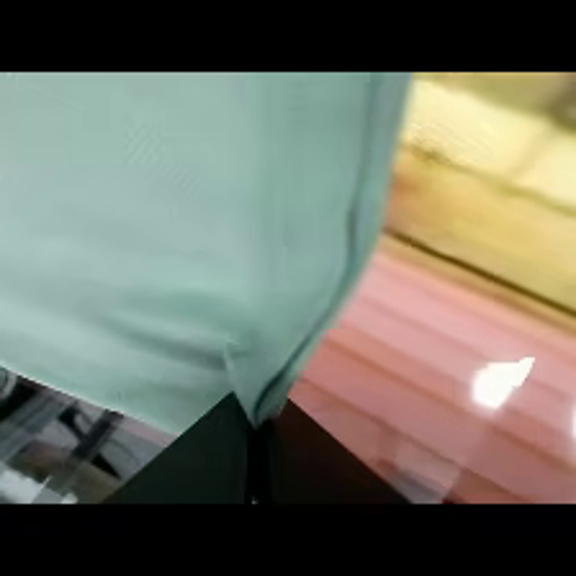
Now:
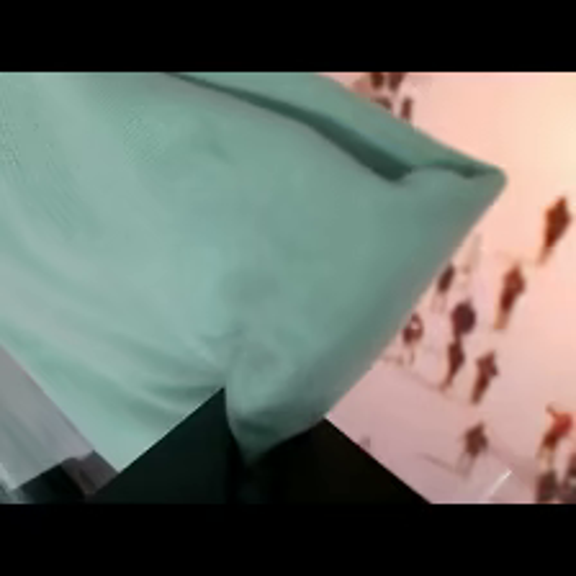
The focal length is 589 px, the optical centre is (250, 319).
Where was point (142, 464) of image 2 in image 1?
on the gripper
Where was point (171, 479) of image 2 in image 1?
on the gripper
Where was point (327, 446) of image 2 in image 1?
on the gripper
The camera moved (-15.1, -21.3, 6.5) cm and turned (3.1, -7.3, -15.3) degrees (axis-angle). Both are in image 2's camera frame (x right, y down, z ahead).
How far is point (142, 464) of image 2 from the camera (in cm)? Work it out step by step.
Match in image 1: it moves with the camera, so can't triangulate
Depth by eye ~ 13.4 cm
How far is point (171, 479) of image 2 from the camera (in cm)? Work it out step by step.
Match in image 1: it moves with the camera, so can't triangulate
Depth by eye ~ 13.0 cm
